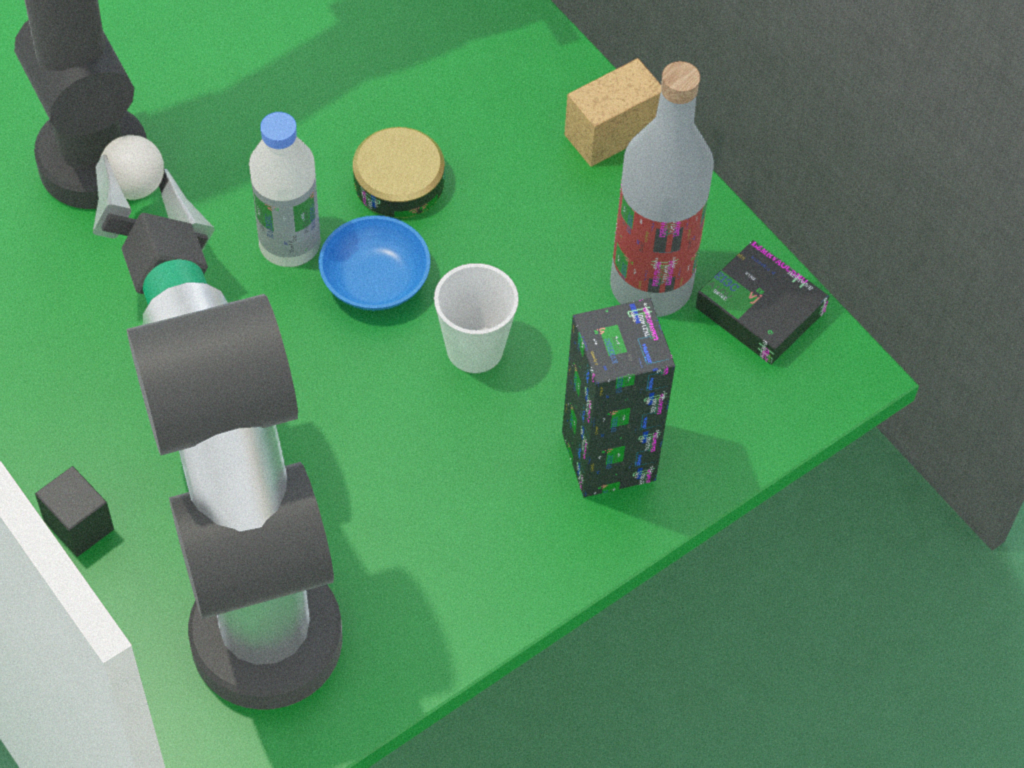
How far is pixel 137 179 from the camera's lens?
202.0 centimetres

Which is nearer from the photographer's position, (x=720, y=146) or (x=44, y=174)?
(x=44, y=174)

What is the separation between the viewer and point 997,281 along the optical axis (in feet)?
7.68

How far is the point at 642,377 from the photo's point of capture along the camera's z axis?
183.5 cm

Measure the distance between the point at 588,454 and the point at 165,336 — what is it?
1.404 ft

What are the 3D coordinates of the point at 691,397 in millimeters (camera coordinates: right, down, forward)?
(160, 12, 2045)

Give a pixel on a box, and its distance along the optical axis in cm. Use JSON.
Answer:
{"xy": [611, 111], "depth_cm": 212.6}

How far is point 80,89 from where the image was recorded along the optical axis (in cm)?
199.1

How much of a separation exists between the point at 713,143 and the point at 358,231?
72.3 centimetres

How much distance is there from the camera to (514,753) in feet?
8.23

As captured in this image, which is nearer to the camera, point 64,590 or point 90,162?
point 64,590

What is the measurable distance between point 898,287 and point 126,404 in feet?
3.01

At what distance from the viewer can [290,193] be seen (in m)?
2.01

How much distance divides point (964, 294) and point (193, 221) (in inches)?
33.81

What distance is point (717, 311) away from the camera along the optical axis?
81.44 inches

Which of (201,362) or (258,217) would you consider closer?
(201,362)

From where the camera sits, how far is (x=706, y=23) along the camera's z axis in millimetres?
2568

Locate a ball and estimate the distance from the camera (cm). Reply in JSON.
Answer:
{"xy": [135, 165], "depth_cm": 201.6}

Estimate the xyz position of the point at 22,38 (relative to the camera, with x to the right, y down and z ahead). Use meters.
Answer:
(-0.431, -0.305, 2.021)
